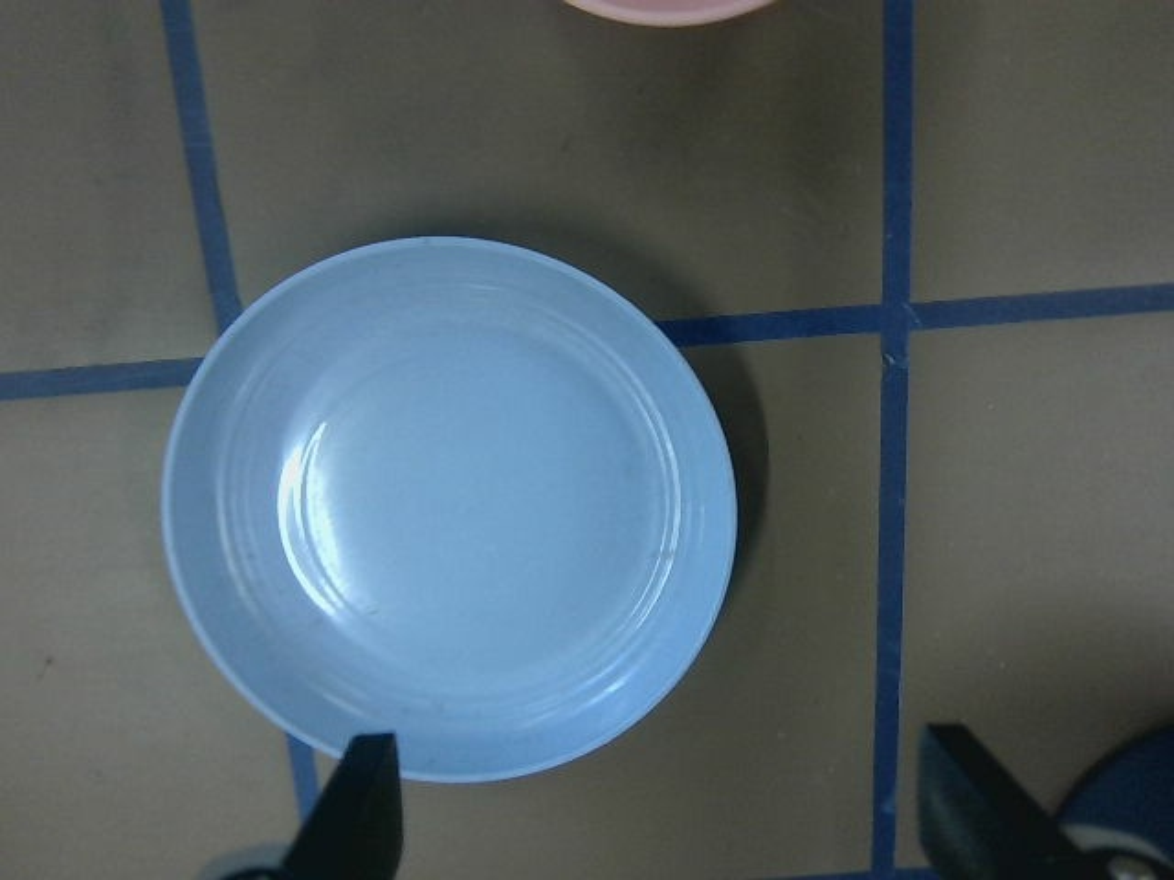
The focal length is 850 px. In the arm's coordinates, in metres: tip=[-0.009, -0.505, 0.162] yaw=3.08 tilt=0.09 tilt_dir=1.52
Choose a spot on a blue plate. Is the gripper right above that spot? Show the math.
Blue plate: pixel (450, 514)
Where the gripper would land: (624, 519)
Offset right in the image ≈ -0.065 m
Offset up in the image ≈ 0.003 m
Image right, in the arm's axes = (cos(yaw), sin(yaw)) = (cos(3.08), sin(3.08)) = (-0.998, 0.062)
Image up, in the arm's axes = (-sin(yaw), cos(yaw)) = (-0.062, -0.998)
Move = offset right × image right + offset up × image up = -0.065 × (-0.998, 0.062) + 0.003 × (-0.062, -0.998) = (0.065, -0.007) m
Goal = tip + move = (-0.009, -0.505) + (0.065, -0.007) = (0.056, -0.512) m
Distance to move = √(0.065² + (-0.007)²) = 0.065 m
Lined up (within 0.02 m)? 0.065 ≥ 0.02, so no
